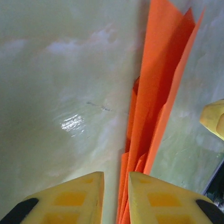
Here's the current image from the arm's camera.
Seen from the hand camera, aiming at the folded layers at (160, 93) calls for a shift up.
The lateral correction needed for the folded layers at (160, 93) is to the right.
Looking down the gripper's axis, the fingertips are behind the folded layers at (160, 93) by 6cm.
